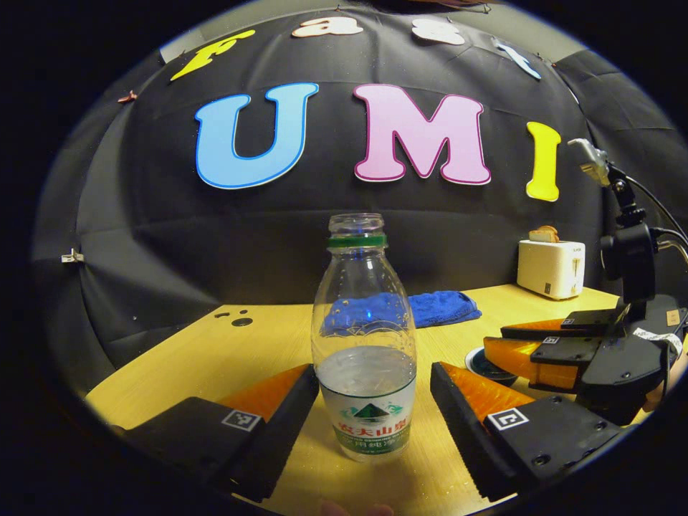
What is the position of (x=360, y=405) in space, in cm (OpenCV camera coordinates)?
(0.6, 9.5, 10.7)

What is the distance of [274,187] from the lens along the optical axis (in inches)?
18.94

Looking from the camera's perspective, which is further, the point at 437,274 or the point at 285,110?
the point at 437,274

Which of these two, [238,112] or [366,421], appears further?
[238,112]

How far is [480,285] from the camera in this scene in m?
0.59

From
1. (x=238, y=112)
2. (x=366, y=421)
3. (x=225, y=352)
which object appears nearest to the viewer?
(x=366, y=421)

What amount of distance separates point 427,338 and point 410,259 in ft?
0.81

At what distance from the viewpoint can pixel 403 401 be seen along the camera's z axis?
111 mm

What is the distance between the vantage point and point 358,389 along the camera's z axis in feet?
0.35

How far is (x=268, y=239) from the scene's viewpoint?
0.52m

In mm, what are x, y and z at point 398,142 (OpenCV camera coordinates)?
(114, -300, 457)

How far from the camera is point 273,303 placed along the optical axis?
58.7 centimetres

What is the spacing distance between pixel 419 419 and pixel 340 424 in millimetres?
121

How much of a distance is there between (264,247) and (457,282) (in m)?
0.51

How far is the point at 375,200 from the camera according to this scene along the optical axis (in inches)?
19.69

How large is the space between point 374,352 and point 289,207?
0.45m

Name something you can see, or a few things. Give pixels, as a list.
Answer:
- water bottle (365, 337)

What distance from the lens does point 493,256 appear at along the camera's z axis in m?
0.56
